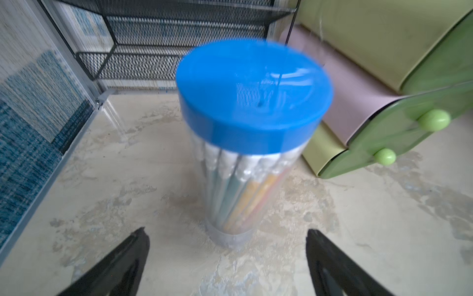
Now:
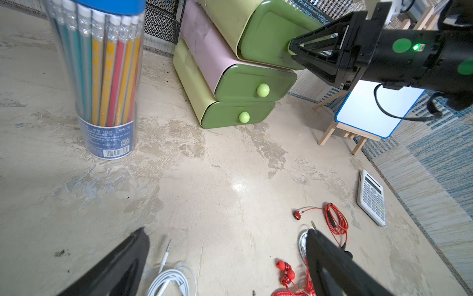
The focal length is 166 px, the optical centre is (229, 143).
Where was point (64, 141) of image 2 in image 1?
[189, 226]
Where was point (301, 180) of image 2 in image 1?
out of view
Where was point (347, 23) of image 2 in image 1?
moved
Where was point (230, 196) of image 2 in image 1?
out of view
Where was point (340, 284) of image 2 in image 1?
on the gripper
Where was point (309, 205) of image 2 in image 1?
out of view
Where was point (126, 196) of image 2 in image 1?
out of view
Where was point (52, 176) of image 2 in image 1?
[186, 278]
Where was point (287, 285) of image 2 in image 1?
out of view
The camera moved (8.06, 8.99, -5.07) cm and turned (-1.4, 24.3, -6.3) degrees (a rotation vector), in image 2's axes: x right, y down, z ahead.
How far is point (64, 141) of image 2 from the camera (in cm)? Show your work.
In image 1: (189, 226)
Lens distortion: small, but non-square pixels can throw off triangulation
Depth by eye ≈ 23.0 cm
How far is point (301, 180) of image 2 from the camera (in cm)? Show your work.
In image 1: out of view, so can't triangulate
Depth by eye ≈ 39.8 cm
